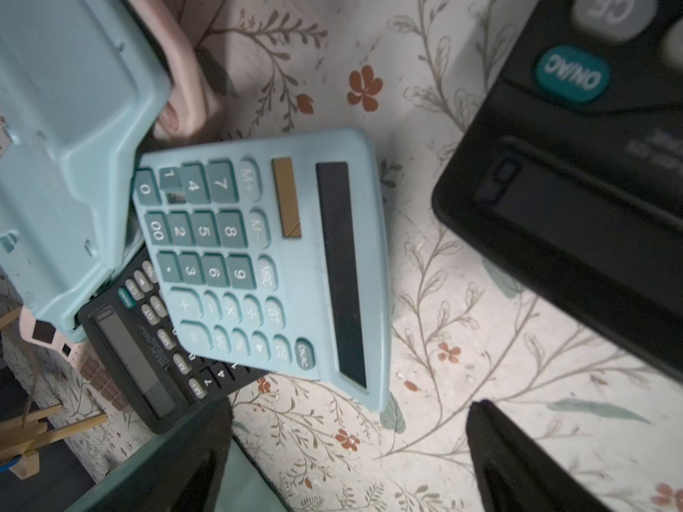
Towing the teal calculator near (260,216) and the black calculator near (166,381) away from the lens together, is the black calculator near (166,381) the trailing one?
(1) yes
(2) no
2

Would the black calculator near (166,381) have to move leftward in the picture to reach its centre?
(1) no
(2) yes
1

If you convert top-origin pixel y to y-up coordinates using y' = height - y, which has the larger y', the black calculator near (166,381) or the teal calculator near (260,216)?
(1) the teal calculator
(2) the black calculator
1

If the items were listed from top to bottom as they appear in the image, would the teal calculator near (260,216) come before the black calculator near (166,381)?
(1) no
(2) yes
2

